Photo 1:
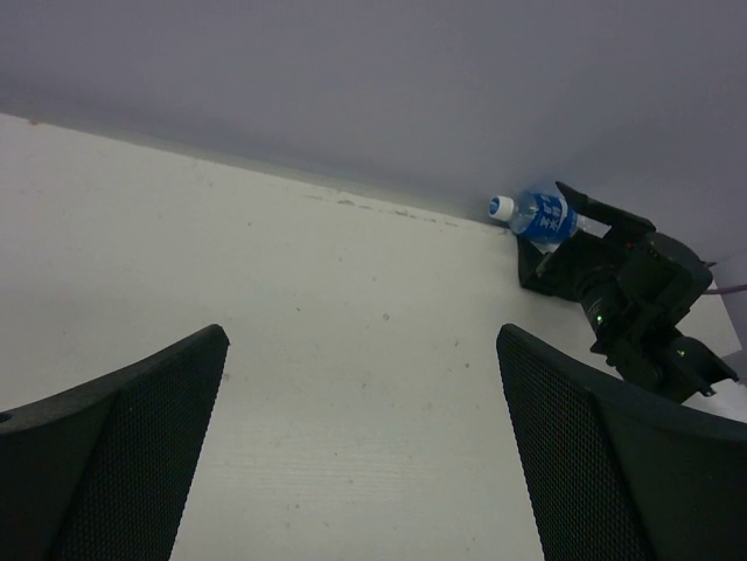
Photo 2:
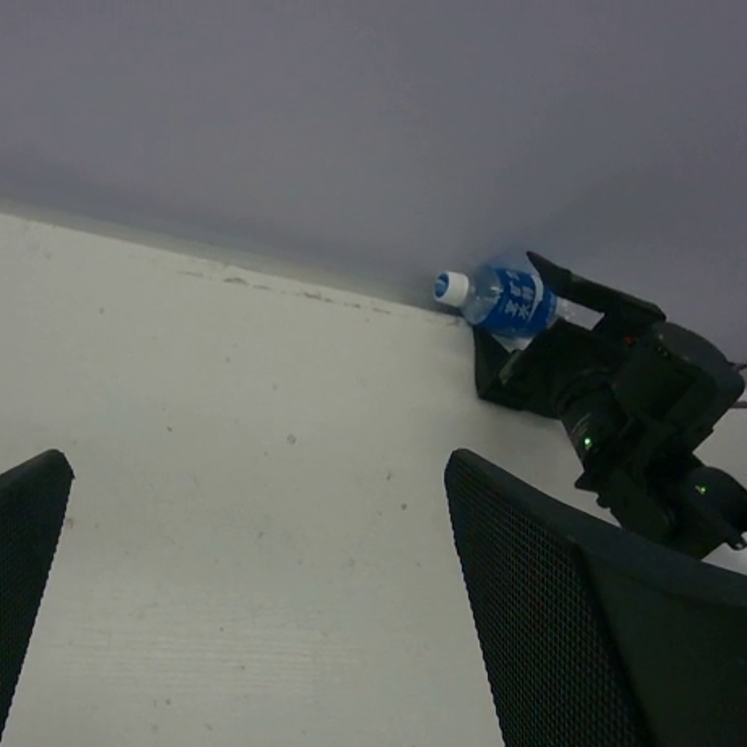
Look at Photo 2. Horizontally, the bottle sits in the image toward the right.
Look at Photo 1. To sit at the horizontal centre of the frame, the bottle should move left.
